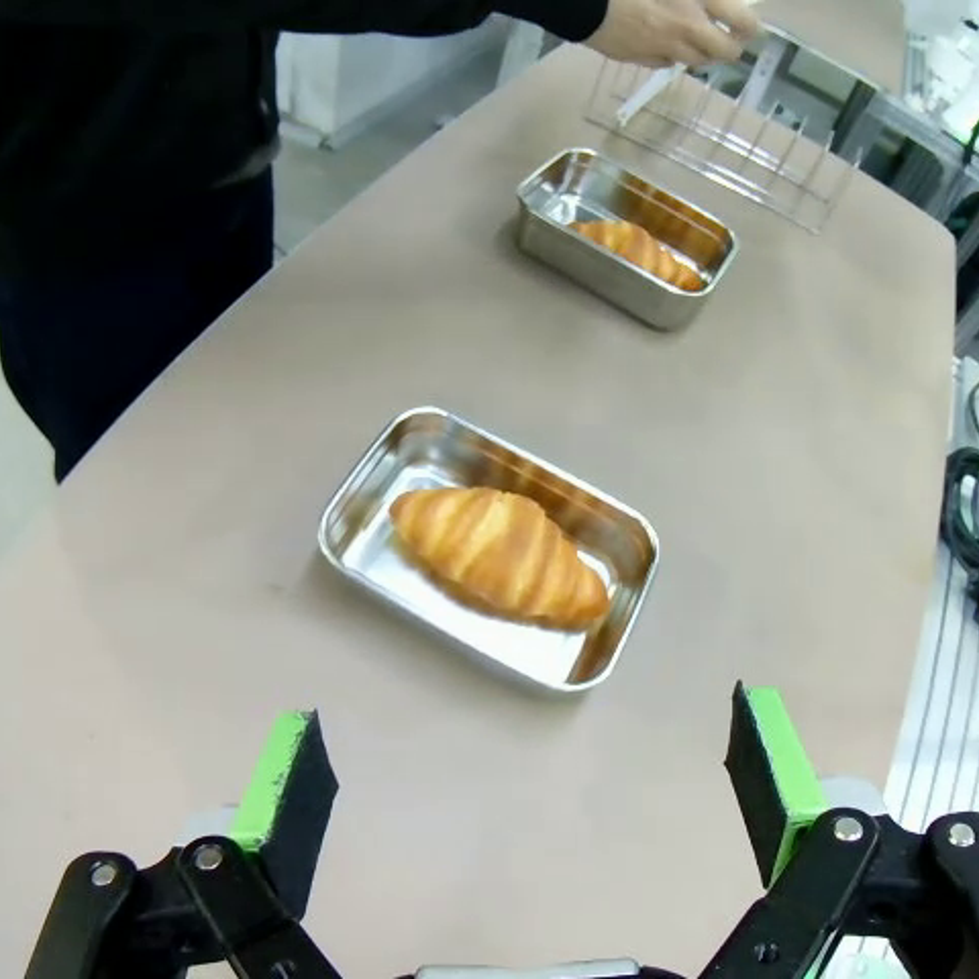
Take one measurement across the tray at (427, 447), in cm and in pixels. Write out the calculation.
Actual size ≈ 19.3 cm
Edge pixels: (352, 473), (631, 625)
Size in the image = √((631 - 352)² + (625 - 473)²) = 318 px
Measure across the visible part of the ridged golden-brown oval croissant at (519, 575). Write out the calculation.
Actual size ≈ 12.3 cm
Edge pixels: (433, 489), (573, 629)
Size in the image = √((573 - 433)² + (629 - 489)²) = 198 px
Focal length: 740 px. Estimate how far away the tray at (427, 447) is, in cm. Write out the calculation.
Distance = focal length · actual size / size in the image = 740 · 19.3 / 318 = 44.9 cm
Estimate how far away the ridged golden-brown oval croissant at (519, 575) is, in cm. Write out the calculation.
Distance = focal length · actual size / size in the image = 740 · 12.3 / 198 = 46.0 cm
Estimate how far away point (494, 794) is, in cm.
40.6
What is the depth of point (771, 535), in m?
0.54
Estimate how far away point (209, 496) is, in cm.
46.0
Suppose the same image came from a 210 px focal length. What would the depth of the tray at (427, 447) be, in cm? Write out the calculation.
Distance = focal length · actual size / size in the image = 210 · 19.3 / 318 = 12.7 cm
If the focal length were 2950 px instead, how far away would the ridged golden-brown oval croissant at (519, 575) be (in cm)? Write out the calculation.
Distance = focal length · actual size / size in the image = 2950 · 12.3 / 198 = 183.3 cm
